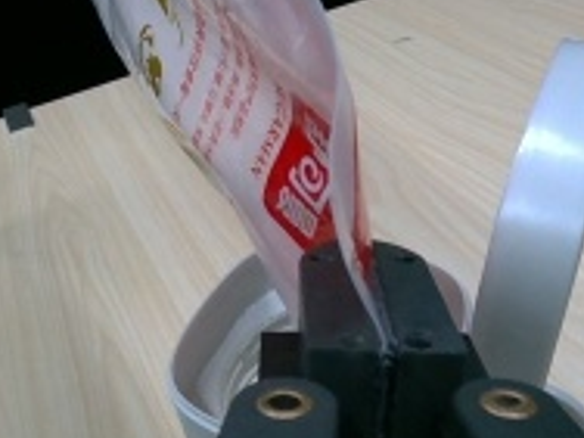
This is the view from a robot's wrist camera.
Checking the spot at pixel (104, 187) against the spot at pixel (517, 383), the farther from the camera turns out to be the spot at pixel (104, 187).
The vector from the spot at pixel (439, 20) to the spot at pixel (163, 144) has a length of 272 mm.
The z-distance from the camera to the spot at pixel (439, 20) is 595 mm.
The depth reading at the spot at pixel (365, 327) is 84 mm.
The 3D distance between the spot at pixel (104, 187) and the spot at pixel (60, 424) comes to 194 mm.
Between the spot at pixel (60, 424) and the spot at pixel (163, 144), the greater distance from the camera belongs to the spot at pixel (163, 144).
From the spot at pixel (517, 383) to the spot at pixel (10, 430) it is 283 mm.
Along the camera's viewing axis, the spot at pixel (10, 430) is 299 mm out.
